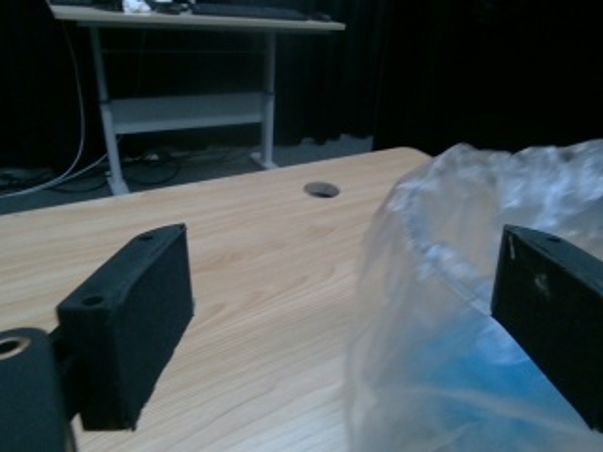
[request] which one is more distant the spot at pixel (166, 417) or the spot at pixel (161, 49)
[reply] The spot at pixel (161, 49) is more distant.
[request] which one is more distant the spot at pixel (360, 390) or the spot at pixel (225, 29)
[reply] The spot at pixel (225, 29) is more distant.
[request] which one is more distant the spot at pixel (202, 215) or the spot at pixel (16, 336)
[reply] The spot at pixel (202, 215) is more distant.
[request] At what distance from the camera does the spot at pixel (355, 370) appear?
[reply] The depth is 30.0 cm.
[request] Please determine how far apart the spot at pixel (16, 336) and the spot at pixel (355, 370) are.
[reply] About 26.7 cm.
